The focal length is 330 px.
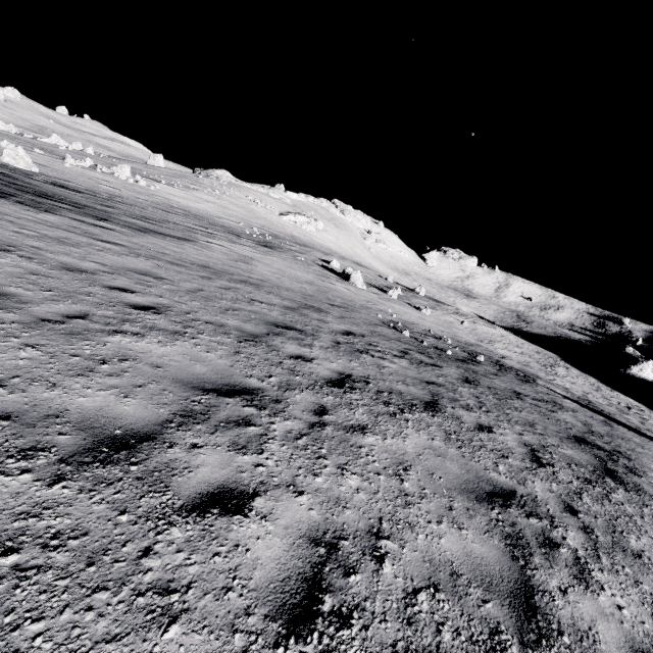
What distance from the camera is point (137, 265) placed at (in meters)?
9.23

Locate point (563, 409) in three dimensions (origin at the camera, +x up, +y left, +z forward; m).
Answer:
(-3.00, -8.56, 11.78)

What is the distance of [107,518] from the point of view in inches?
95.8

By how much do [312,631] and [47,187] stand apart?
916 inches

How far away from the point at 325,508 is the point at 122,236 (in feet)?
43.2

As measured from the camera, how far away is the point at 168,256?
11953 millimetres

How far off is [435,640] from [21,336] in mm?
5463

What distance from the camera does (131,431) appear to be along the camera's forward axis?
10.9 ft

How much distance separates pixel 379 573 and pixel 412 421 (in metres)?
3.32

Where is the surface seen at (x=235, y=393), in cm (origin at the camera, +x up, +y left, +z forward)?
(-96, 131, 469)

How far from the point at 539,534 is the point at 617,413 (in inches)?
733

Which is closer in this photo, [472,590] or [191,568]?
[191,568]

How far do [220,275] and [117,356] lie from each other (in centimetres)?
794

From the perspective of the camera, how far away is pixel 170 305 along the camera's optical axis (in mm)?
7121

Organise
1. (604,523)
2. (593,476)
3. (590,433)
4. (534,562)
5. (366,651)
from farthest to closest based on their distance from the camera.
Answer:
(590,433) → (593,476) → (604,523) → (534,562) → (366,651)

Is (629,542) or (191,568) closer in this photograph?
(191,568)

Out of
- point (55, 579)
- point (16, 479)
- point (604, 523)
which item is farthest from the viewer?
point (604, 523)

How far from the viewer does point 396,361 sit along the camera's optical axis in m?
9.48

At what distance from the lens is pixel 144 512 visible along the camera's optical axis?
2.58 metres

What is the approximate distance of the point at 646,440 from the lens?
12.2 metres

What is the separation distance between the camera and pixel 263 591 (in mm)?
2352

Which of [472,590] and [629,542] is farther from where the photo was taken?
[629,542]

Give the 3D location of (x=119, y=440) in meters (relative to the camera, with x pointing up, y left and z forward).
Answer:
(-1.10, 2.00, 3.16)
